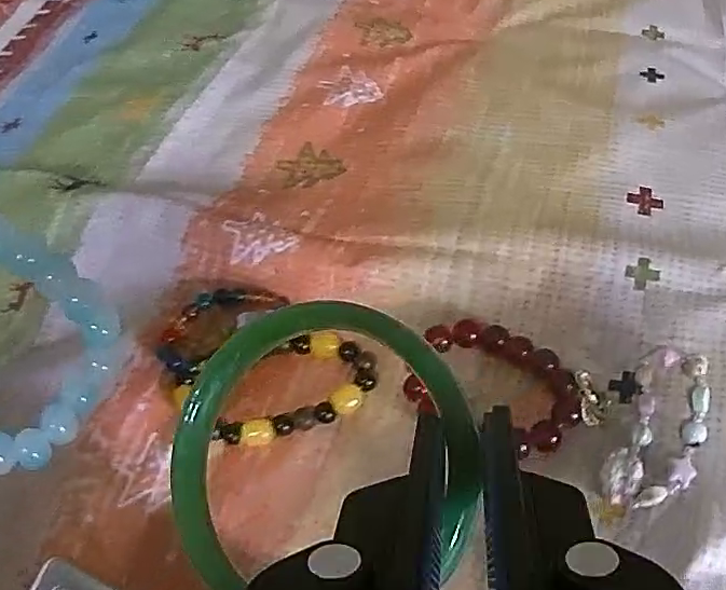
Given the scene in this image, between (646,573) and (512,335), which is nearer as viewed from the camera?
(646,573)

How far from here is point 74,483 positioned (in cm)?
27.5

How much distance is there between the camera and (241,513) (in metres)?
0.265

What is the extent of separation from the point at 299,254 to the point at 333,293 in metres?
0.027

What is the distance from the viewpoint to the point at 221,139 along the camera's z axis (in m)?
0.403

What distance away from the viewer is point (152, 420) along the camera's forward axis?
294 millimetres

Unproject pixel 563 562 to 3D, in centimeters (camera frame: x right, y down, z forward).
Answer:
(2.4, 3.4, 7.6)

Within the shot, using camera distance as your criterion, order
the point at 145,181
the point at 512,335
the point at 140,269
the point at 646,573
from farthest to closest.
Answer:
1. the point at 145,181
2. the point at 140,269
3. the point at 512,335
4. the point at 646,573

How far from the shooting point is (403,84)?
0.408m

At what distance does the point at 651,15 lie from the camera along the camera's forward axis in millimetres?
418

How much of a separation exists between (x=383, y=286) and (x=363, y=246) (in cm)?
2.5

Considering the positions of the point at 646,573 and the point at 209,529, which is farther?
the point at 209,529

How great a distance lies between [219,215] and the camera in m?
0.350

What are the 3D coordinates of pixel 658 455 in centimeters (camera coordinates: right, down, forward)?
(11.9, 6.7, 24.7)

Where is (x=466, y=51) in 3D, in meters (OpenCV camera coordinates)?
(0.066, -0.164, 0.422)

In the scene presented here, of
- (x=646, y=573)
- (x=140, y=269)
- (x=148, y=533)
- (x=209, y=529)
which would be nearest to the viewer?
(x=646, y=573)

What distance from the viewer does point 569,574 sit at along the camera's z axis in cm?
7.4

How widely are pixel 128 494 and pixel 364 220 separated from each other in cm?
17.9

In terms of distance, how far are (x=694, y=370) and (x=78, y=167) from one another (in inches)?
15.10

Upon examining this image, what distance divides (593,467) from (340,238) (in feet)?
0.547

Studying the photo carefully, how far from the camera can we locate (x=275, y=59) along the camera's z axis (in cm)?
44.3

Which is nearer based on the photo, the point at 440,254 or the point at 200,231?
the point at 440,254

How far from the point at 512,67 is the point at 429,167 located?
4.23 inches
